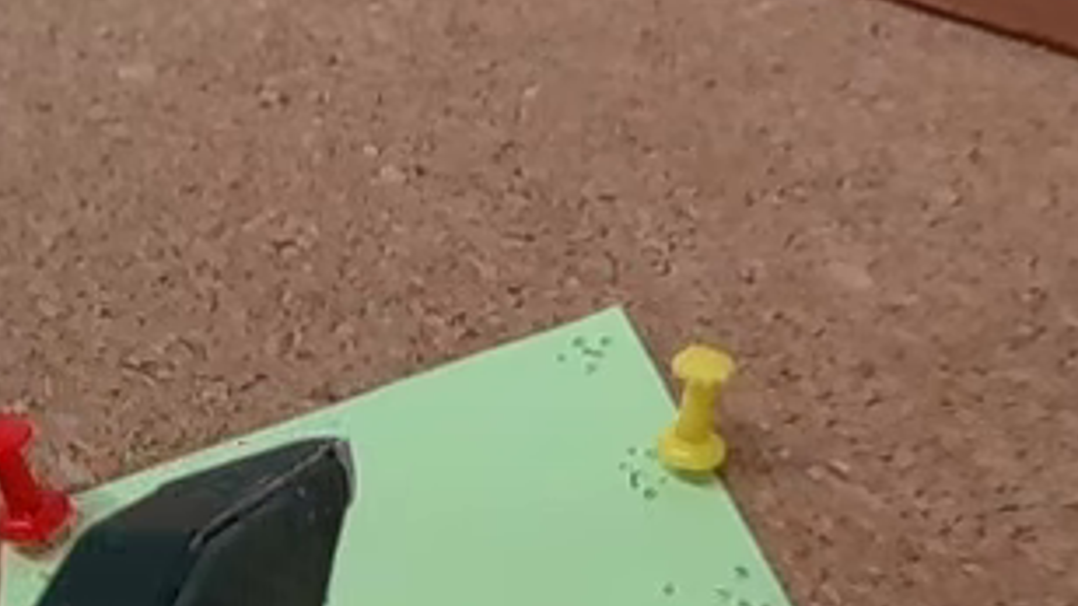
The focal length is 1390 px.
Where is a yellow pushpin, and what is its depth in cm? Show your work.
Location: (698, 408)
Edges: (690, 478), (701, 345)
Size in pixels = √((701 - 690)² + (478 - 345)²) = 133 px
Real size ≈ 1.5 cm
Distance = focal length · real size / size in pixels = 1390 · 1.5 / 133 = 15.7 cm
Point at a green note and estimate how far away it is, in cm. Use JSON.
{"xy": [421, 576], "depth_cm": 14.3}
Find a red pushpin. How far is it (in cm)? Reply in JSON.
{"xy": [19, 478], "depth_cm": 14.3}
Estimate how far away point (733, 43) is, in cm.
21.7
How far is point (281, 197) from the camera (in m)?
0.192
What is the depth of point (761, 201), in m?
0.187
